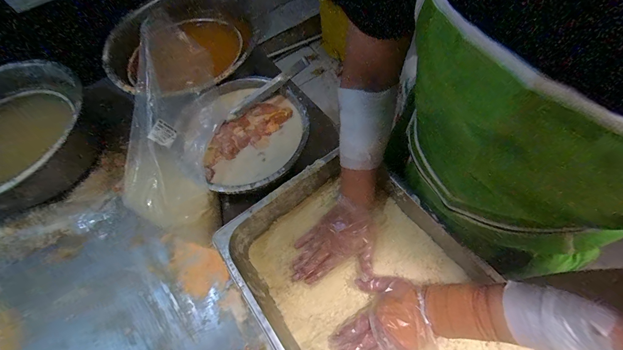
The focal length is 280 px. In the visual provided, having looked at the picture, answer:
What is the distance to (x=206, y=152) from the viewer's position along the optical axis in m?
0.570

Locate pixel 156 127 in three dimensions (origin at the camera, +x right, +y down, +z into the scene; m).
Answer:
(-0.290, -0.088, 0.519)

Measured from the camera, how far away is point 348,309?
0.498 m

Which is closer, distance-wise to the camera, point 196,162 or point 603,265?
point 603,265

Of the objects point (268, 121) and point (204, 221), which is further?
point (268, 121)

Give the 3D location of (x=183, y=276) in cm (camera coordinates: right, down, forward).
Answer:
(-26.2, 20.7, 56.7)

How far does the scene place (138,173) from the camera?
1.915ft

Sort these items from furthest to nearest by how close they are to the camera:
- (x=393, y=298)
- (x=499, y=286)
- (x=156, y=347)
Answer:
1. (x=156, y=347)
2. (x=393, y=298)
3. (x=499, y=286)

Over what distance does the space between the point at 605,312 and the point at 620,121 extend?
8.97 inches

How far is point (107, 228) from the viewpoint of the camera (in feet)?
2.047

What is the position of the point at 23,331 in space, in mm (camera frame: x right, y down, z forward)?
(-577, 313, 555)

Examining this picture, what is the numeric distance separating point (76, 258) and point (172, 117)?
14.60 inches

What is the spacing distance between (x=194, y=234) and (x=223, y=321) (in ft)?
0.563

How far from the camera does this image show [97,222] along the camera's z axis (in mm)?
634

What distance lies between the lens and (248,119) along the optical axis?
61.0cm

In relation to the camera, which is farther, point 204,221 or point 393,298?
point 204,221

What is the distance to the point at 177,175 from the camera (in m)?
0.543

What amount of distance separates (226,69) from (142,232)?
0.413m

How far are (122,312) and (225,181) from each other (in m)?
0.330

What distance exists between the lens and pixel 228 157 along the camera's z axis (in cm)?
57.0

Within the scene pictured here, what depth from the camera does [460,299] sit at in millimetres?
394

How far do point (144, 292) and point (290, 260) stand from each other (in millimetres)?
305

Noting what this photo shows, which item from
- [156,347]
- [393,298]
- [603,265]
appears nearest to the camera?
[603,265]
